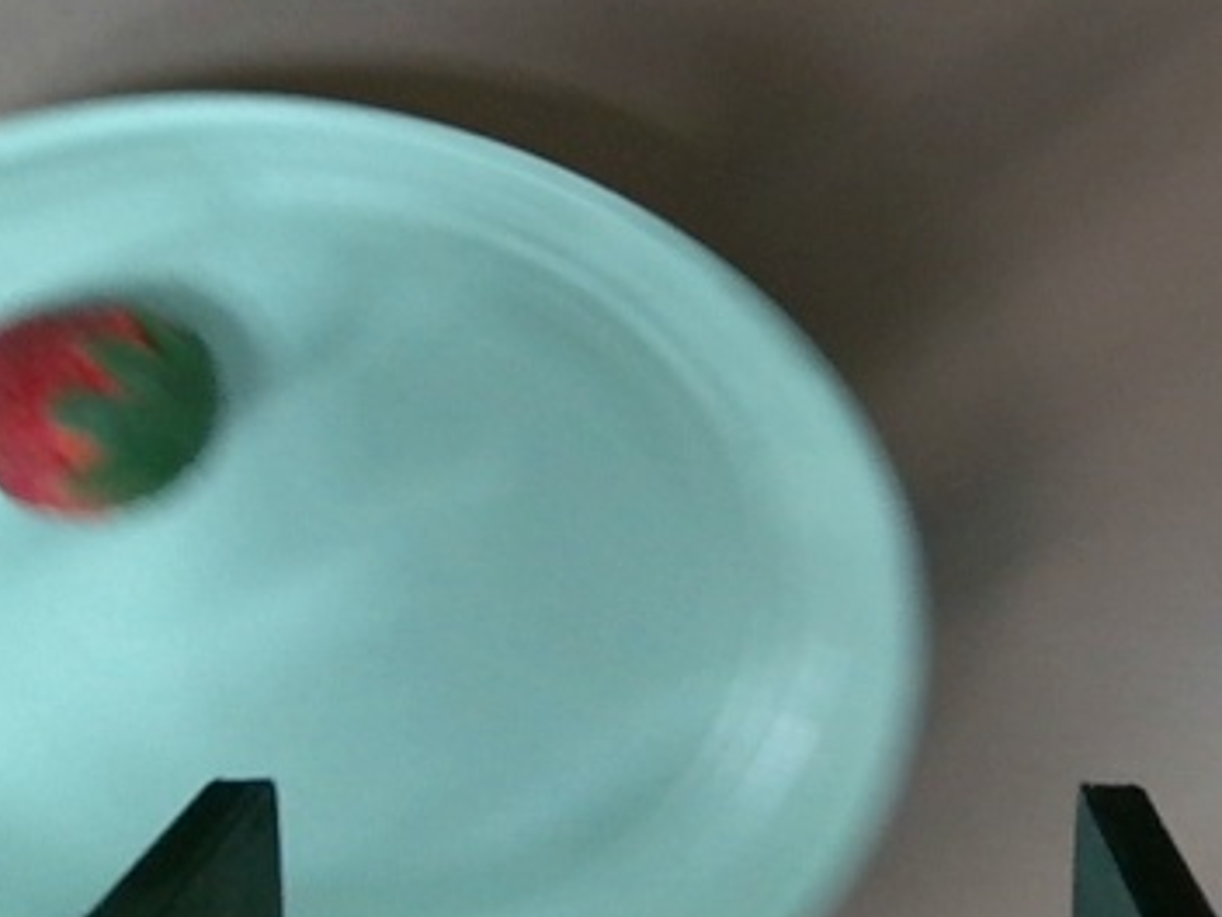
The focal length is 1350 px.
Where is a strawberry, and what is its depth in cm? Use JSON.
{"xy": [88, 394], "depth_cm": 18.6}
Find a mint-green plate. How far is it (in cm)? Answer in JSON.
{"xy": [529, 567], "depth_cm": 22.9}
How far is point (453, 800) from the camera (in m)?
0.244
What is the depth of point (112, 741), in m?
0.227
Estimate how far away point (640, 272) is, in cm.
19.8
